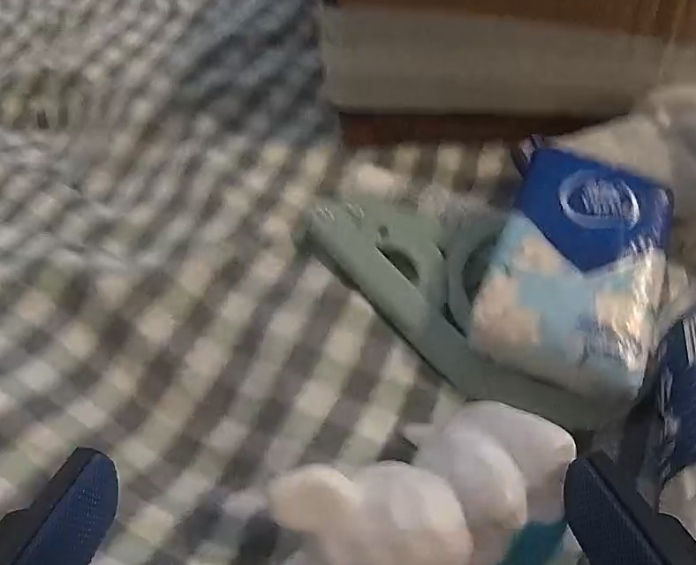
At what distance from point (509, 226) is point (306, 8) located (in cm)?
22.3

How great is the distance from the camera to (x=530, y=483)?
10.5 centimetres

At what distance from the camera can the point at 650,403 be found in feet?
0.485

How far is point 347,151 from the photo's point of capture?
0.790 feet

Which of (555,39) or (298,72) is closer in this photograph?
(555,39)

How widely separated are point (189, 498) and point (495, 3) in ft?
0.647

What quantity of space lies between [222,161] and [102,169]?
5.8cm

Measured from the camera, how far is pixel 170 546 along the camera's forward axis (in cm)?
12.4

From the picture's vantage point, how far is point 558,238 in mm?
148

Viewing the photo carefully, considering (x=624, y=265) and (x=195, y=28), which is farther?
(x=195, y=28)

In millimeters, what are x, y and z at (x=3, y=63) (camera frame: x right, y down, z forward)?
(-244, -159, 307)

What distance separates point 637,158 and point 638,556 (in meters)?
0.160

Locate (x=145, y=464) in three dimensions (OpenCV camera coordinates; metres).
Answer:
(-0.056, 0.050, 0.136)

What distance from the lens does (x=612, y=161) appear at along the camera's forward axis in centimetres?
18.9

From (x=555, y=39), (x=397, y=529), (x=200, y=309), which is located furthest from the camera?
(x=555, y=39)

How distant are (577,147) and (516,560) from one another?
6.18 inches

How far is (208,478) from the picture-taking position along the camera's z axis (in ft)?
0.461

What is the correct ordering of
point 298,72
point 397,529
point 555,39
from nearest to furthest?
point 397,529 → point 555,39 → point 298,72

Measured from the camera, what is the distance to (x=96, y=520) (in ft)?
0.301

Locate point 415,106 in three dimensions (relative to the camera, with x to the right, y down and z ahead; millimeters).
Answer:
(29, -75, 222)

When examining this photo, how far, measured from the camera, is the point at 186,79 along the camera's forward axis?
0.248 m

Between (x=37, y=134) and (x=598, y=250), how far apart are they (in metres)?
0.278
